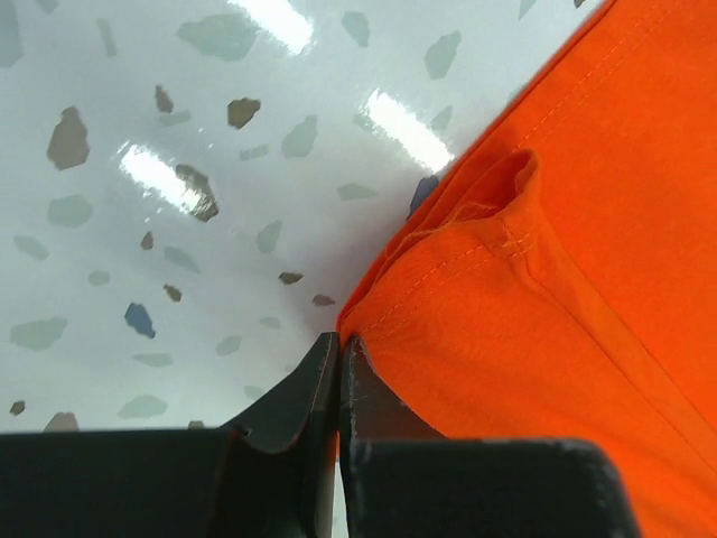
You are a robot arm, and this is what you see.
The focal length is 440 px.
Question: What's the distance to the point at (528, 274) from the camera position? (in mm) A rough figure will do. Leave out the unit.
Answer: 165

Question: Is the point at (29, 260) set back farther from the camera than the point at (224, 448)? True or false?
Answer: True

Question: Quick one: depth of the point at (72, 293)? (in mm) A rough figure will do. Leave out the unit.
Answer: 162

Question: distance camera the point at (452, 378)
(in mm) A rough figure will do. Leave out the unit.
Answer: 172

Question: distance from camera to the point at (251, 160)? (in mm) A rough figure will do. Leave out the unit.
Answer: 155

